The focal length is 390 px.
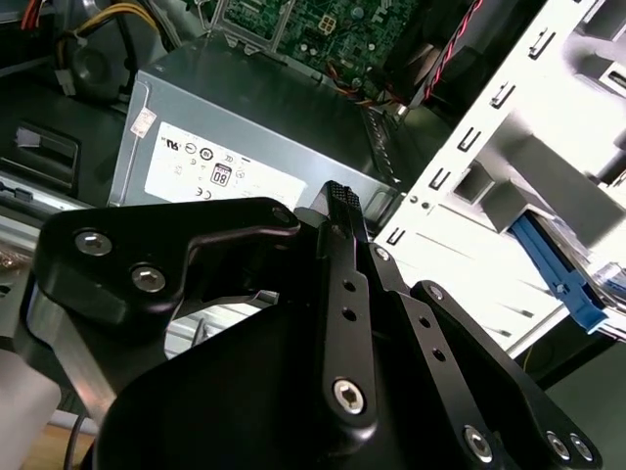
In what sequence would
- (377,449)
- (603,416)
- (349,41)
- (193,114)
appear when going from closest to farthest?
(377,449) → (193,114) → (349,41) → (603,416)

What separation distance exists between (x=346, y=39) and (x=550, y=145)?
20.9 centimetres

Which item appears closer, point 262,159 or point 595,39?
point 262,159

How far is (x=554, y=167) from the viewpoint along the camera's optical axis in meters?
0.305

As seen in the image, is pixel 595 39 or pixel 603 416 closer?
pixel 595 39

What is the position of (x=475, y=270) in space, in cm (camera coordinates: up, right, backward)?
(-4.3, 18.7, -44.0)

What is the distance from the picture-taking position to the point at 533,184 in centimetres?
31.9

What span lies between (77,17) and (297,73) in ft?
0.569

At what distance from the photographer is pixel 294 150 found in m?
0.194

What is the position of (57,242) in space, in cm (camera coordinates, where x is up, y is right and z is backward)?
(-0.2, -4.6, -6.9)

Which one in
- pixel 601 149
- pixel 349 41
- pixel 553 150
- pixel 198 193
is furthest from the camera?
pixel 601 149

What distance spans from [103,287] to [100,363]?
13mm

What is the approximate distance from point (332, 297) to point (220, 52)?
22.0 cm

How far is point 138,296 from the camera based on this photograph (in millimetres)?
67

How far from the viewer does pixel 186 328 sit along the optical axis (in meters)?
0.502

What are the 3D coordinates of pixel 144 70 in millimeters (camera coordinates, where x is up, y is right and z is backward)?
(74, -76, -175)

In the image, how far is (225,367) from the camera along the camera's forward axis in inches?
2.73

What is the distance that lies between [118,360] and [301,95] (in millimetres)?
226

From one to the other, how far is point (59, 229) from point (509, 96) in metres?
0.168

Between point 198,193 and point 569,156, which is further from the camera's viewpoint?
point 569,156

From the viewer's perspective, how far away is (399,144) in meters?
0.266

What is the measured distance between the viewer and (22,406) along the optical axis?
0.359 meters

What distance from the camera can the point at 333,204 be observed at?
0.464 feet
